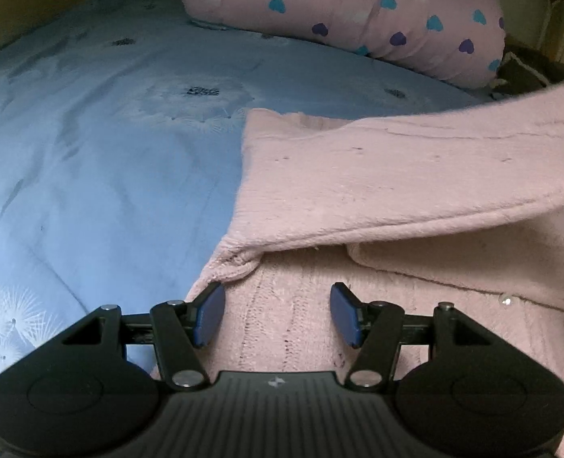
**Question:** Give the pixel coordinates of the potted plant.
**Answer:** not in this picture

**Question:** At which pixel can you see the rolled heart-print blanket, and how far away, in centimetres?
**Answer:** [351, 19], 56.4 cm

